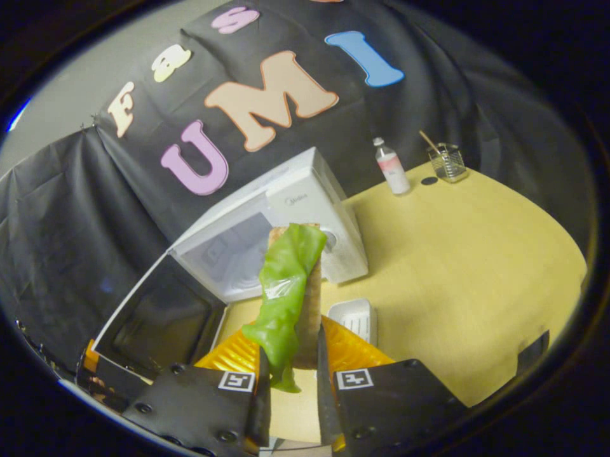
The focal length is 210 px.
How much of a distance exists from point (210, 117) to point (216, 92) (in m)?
0.109

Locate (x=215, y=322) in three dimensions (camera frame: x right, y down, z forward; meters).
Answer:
(-0.231, 0.280, 0.447)

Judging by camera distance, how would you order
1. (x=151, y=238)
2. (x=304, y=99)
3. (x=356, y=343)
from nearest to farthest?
(x=356, y=343) < (x=304, y=99) < (x=151, y=238)

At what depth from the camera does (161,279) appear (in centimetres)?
37.1

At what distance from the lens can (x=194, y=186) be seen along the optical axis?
2.391 ft

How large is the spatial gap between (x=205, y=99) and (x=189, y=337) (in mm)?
823

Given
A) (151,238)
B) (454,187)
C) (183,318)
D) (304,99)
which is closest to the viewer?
(183,318)

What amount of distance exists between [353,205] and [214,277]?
0.486m

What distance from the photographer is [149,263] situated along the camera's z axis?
77.5 centimetres

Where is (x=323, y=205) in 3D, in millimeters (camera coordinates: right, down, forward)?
(28, -39, 306)

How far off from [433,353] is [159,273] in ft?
1.802

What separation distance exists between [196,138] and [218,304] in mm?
649

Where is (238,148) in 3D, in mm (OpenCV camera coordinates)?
(-221, -310, 621)

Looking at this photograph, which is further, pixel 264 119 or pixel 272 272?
pixel 264 119

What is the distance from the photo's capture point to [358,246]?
366mm

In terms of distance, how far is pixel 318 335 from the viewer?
0.109 metres

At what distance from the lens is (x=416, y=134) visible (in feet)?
1.734

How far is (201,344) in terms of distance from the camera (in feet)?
1.191

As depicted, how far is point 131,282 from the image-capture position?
68.9 centimetres

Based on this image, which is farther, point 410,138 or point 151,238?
point 151,238

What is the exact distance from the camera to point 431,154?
0.462m

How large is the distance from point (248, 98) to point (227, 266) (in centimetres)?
60.6

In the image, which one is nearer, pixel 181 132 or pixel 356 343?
pixel 356 343
